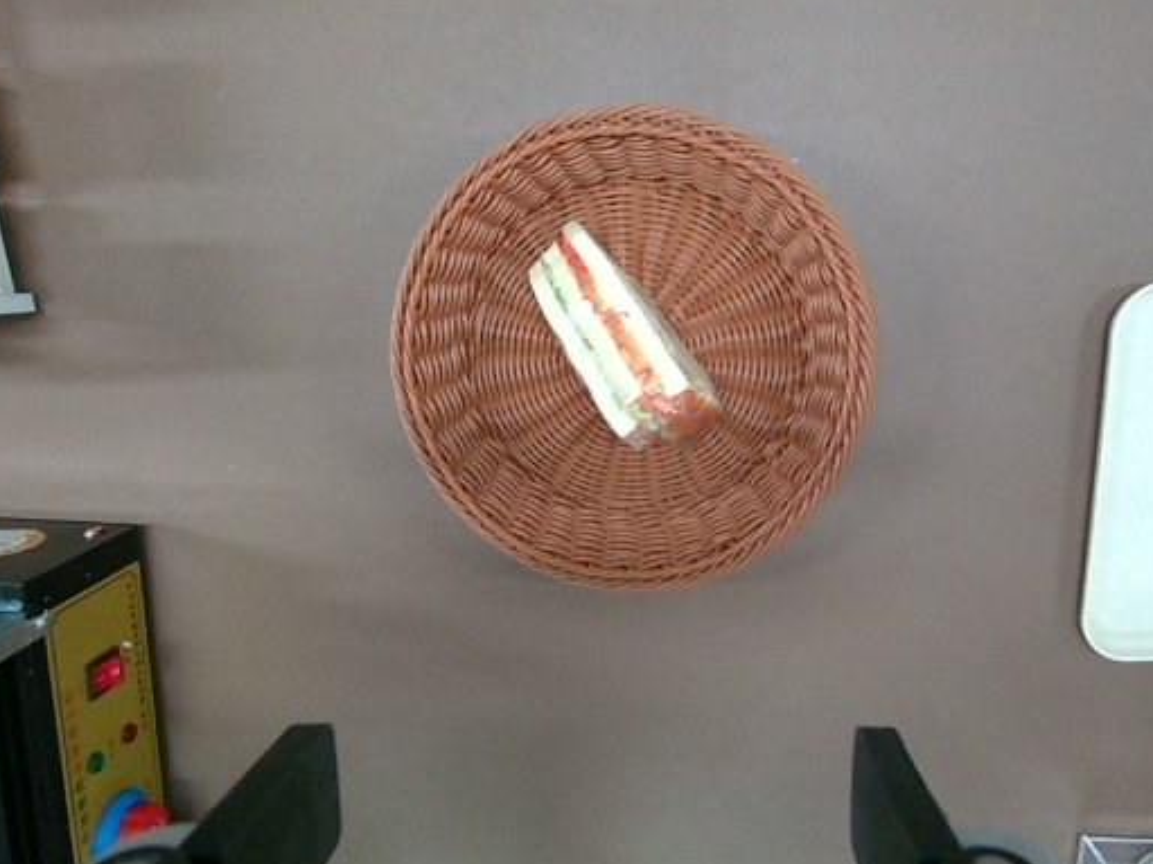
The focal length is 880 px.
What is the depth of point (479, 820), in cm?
66.5
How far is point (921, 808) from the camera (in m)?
0.12
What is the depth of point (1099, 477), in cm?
59.3
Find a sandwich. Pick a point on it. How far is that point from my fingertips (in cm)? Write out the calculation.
Where the fingertips would meet: pixel (602, 738), depth ≈ 16.3 cm
Sandwich: pixel (644, 377), depth ≈ 46.4 cm
Forward = object depth - fingertip depth = 46.4 - 16.3 = 30.1 cm
Right of the fingertips ≈ 0.0 cm
Down from the fingertips ≈ -9.5 cm
Distance = √(forward² + right² + down²) = √(30.1² + 0.0² + (-9.5)²) = 31.6 cm
